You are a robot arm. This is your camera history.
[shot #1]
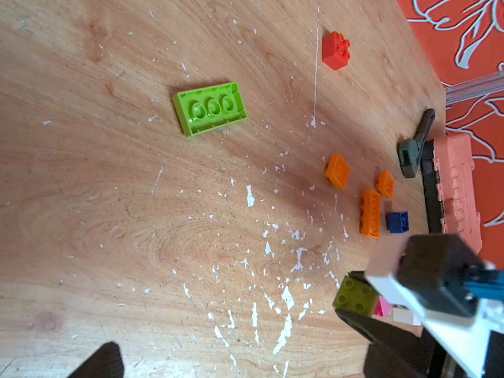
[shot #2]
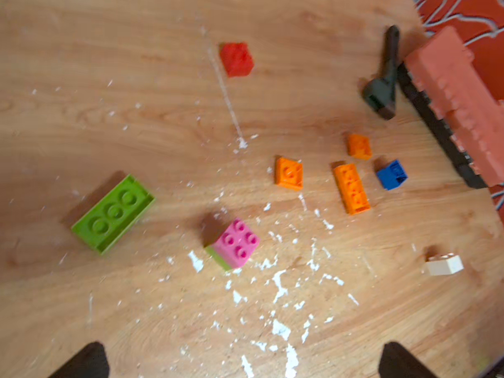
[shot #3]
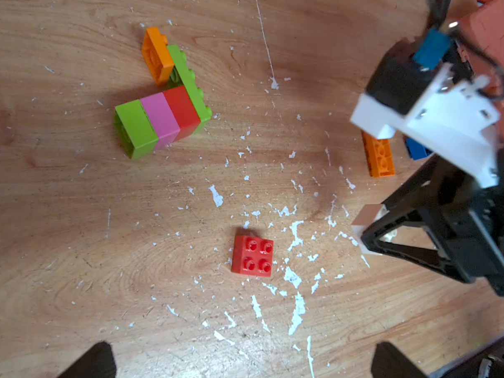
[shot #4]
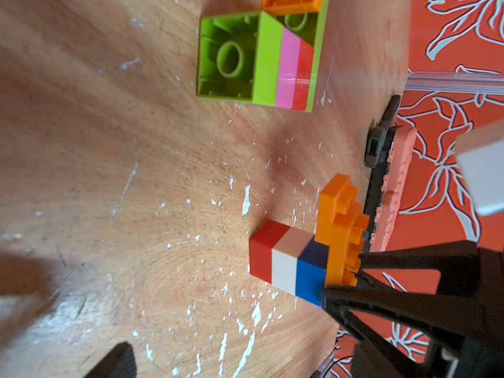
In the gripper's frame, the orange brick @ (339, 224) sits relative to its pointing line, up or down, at 4 mm up.
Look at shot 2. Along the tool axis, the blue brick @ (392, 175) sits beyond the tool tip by 315 mm.
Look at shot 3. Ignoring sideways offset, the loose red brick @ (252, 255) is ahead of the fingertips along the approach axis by 138 mm.
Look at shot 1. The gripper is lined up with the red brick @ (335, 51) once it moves 120 mm to the right and 84 mm up.
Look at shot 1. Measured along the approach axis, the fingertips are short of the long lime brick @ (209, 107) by 174 mm.
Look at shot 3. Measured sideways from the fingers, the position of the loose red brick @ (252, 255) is 9 mm to the right.
